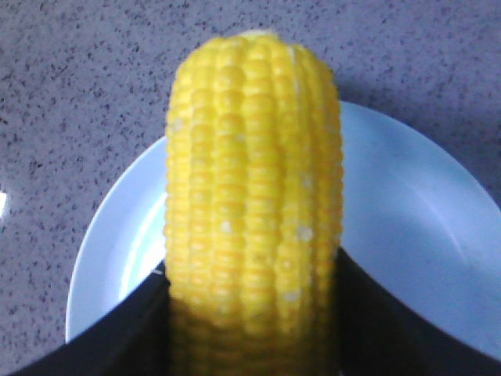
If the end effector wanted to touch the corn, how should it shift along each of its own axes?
About 0.2 cm left, 3.0 cm up and 2.0 cm back.

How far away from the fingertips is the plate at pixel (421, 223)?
Roughly 8.4 cm.

